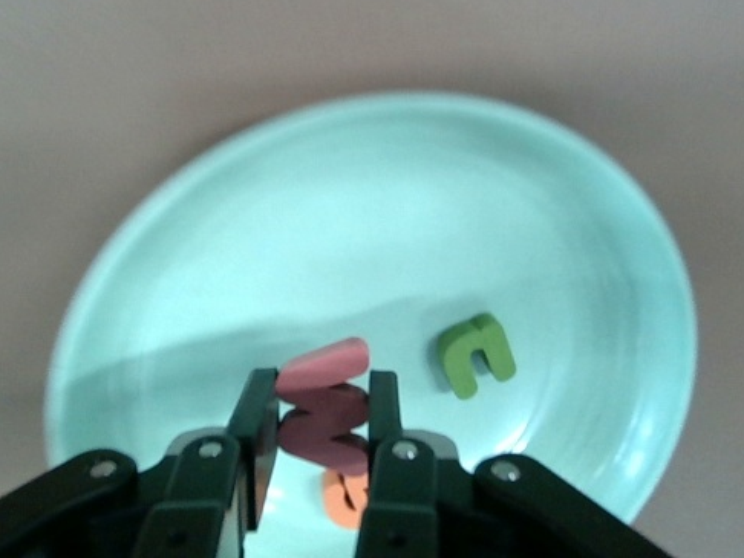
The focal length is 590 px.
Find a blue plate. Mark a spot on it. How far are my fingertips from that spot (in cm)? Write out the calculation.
Where the fingertips would meet: at (326, 408), depth ≈ 16.4 cm
Blue plate: at (383, 217), depth ≈ 18.2 cm
Ahead = object depth - fingertip depth = 18.2 - 16.4 = 1.8 cm
Right of the fingertips ≈ 1.6 cm
Down from the fingertips ≈ -5.2 cm
Distance = sqrt(ahead^2 + right^2 + down^2) = sqrt(1.8^2 + 1.6^2 + (-5.2)^2) = 5.7 cm
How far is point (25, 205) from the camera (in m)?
0.169
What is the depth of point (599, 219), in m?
0.183
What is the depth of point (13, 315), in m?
0.178
